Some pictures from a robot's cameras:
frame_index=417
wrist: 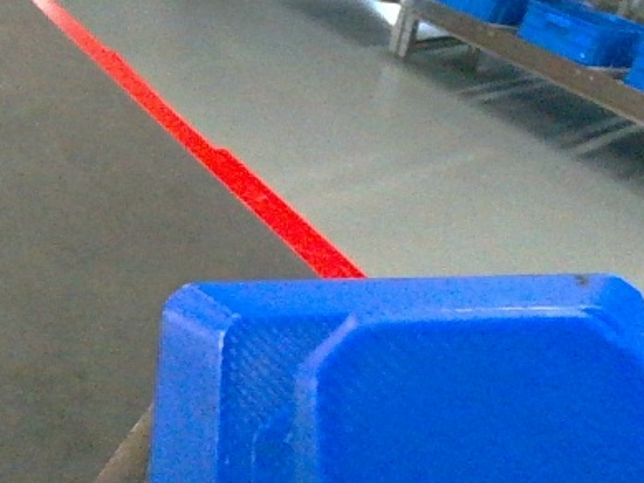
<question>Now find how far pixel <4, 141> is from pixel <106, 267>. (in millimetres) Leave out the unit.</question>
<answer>217</answer>
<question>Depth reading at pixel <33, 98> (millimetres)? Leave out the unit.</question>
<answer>701</answer>
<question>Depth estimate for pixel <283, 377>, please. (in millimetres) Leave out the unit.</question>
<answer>64</answer>
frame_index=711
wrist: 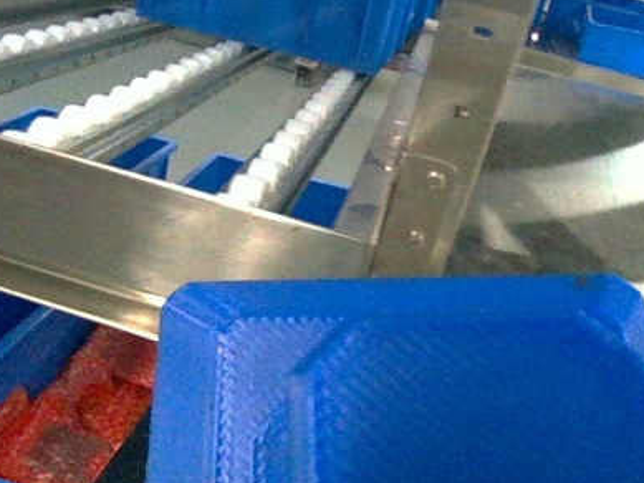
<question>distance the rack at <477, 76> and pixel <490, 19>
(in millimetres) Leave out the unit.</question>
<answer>34</answer>
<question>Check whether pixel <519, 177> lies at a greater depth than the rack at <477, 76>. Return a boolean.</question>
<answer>true</answer>
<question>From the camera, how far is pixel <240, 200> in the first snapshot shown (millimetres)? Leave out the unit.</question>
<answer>601</answer>
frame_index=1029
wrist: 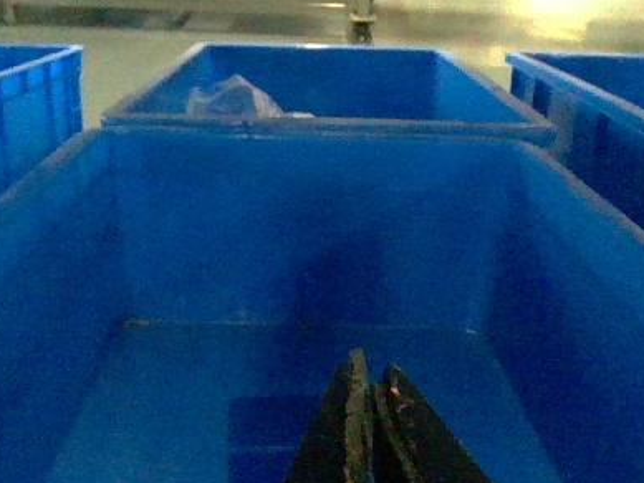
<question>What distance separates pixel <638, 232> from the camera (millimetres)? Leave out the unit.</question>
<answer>324</answer>
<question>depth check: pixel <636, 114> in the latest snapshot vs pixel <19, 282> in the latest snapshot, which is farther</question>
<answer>pixel <636, 114> in the latest snapshot</answer>
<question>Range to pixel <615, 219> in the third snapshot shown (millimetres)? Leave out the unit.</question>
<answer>340</answer>
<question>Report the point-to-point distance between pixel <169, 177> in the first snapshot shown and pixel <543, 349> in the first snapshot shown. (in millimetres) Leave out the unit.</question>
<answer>582</answer>
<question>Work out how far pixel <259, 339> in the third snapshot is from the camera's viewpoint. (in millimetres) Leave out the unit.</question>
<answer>512</answer>
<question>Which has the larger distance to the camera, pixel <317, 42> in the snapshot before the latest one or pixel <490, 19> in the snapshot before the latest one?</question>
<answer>pixel <317, 42> in the snapshot before the latest one</answer>
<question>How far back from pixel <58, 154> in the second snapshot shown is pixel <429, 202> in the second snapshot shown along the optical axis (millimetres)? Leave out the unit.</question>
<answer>102</answer>
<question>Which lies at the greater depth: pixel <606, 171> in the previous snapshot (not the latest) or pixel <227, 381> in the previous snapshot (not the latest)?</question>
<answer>pixel <606, 171> in the previous snapshot (not the latest)</answer>
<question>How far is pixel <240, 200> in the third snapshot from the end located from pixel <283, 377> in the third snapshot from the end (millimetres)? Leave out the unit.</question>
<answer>544</answer>
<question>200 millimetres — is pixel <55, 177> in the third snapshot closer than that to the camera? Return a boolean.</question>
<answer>false</answer>
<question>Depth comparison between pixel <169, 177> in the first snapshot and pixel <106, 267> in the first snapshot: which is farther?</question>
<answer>pixel <169, 177> in the first snapshot</answer>
